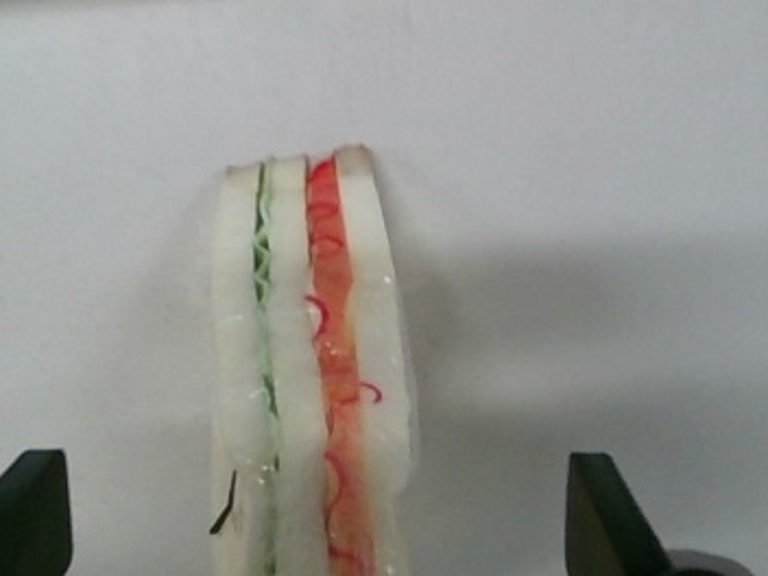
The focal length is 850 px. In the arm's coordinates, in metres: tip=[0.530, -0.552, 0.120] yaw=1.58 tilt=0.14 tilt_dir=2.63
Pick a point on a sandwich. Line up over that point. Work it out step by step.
Sandwich: at (315, 413)
Where the gripper would land: (325, 390)
Gap right in the picture ≈ -0.003 m
Gap up in the picture ≈ -0.005 m
Picture right, in the arm's axes = (cos(yaw), sin(yaw)) = (cos(1.58), sin(1.58)) = (-0.009, 1.000)
Picture up, in the arm's axes = (-sin(yaw), cos(yaw)) = (-1.000, -0.009)
Move = gap right × picture right + gap up × picture up = -0.003 × (-0.009, 1.000) + (-0.005) × (-1.000, -0.009) = (0.005, -0.003) m
Goal = tip + move = (0.530, -0.552) + (0.005, -0.003) = (0.535, -0.555) m
Distance to move = √(0.005² + (-0.003)²) = 0.006 m
Lined up before the move (within 0.02 m)? 0.006 < 0.02, so yes
